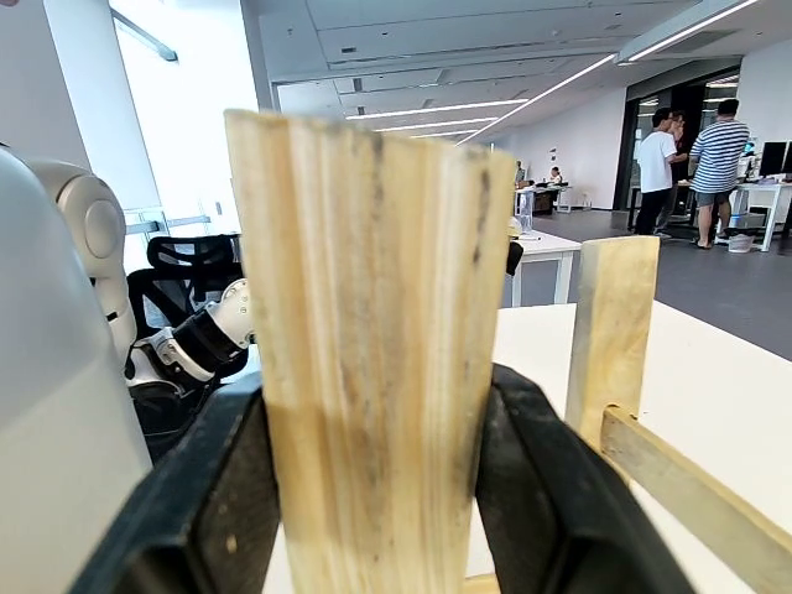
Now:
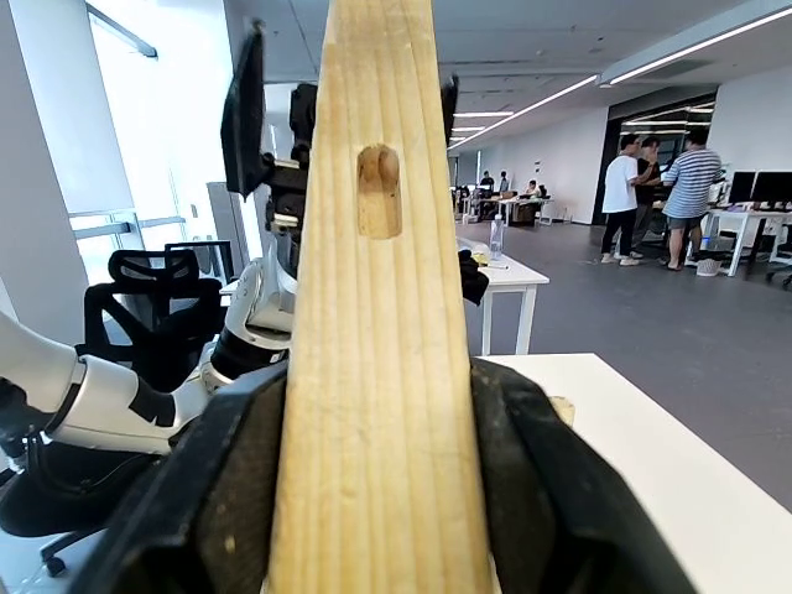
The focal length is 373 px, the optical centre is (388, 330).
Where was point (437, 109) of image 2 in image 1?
moved
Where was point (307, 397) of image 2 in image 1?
moved
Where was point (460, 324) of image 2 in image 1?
moved
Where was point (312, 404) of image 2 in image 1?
moved
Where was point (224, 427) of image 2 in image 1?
on the gripper
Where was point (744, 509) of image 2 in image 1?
out of view
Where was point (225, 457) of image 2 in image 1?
on the gripper
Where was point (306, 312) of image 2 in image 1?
moved
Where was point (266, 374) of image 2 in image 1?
on the gripper
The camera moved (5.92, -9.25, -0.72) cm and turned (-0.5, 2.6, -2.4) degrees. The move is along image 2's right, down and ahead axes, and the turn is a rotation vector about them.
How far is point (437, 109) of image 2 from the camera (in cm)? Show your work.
In image 1: it moved, so can't triangulate
Depth by eye ≈ 10.7 cm
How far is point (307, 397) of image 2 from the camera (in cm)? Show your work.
In image 1: it moved, so can't triangulate
Depth by eye ≈ 7.8 cm
